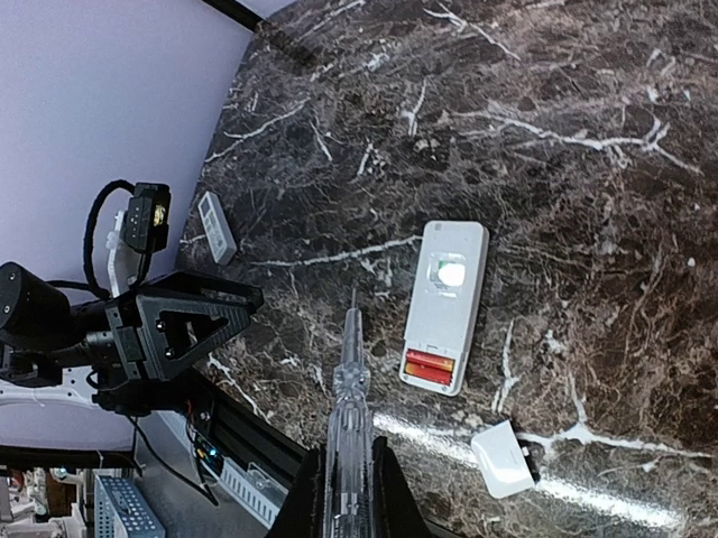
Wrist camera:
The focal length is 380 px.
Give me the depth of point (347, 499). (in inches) 3.1 inches or so.
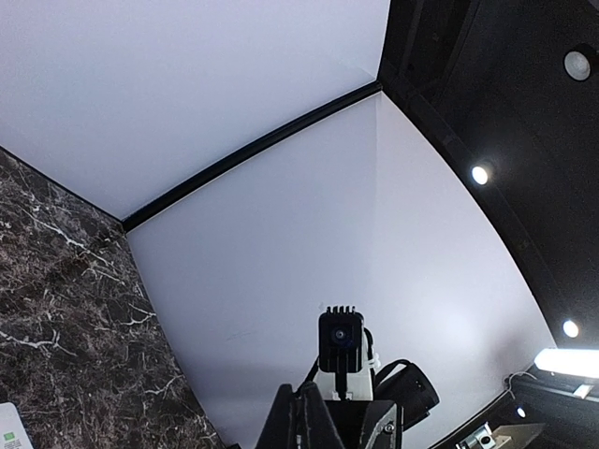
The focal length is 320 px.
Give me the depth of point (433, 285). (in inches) 31.1 inches or so.
